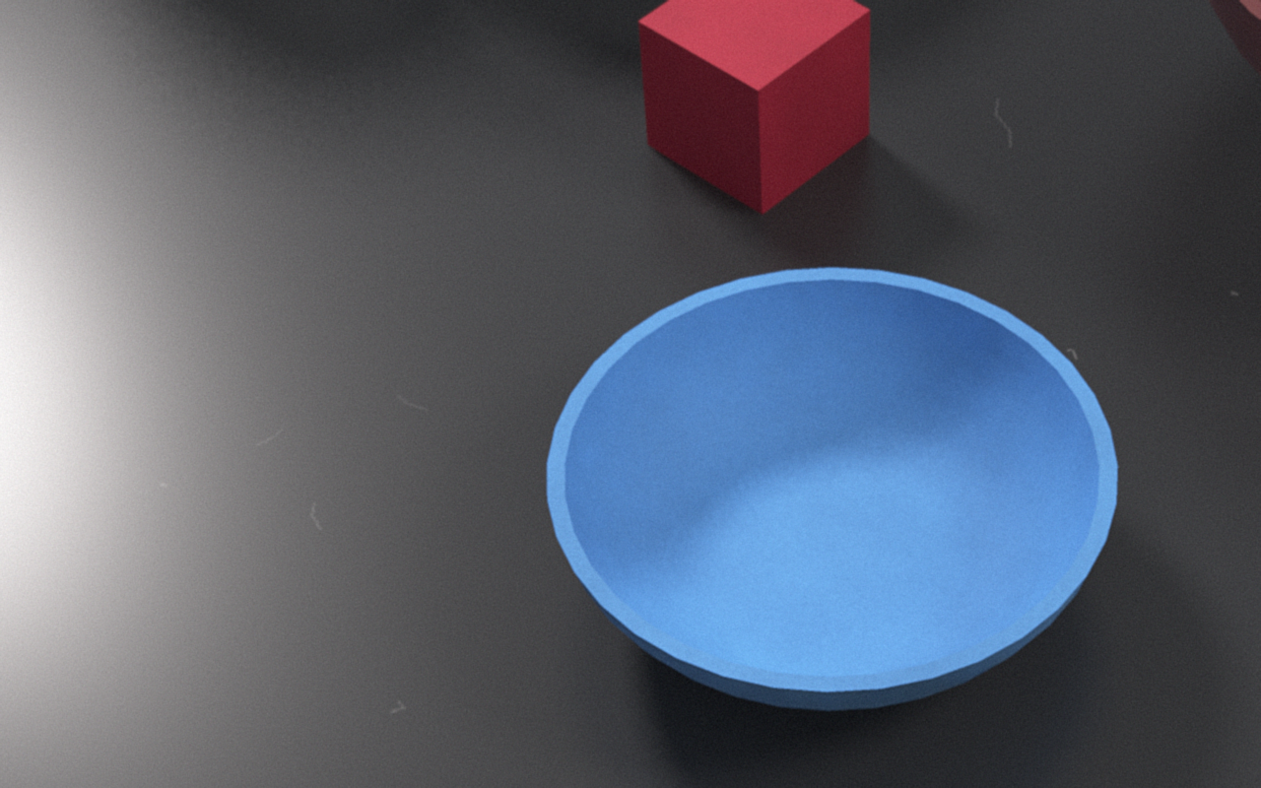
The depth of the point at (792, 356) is 20 inches.
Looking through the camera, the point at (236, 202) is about 22 inches away.
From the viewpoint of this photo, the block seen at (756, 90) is 21 inches away.
